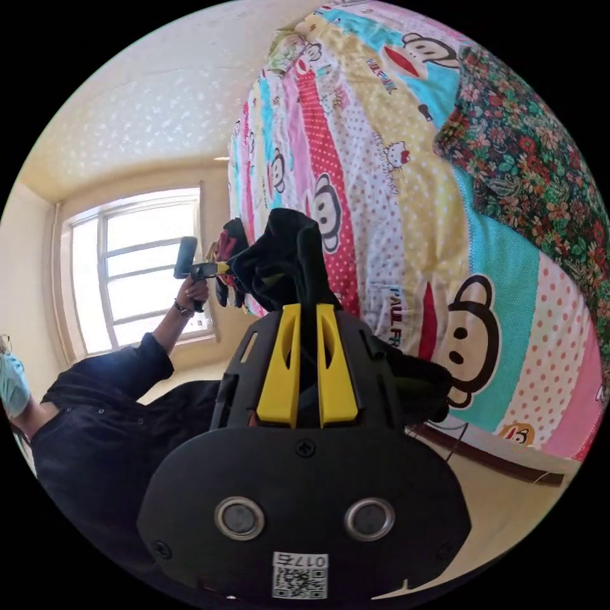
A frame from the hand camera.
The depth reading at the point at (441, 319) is 20.5 centimetres.
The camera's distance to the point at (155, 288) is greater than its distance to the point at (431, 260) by 127.2 centimetres.
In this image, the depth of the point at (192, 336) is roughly 168.6 centimetres.
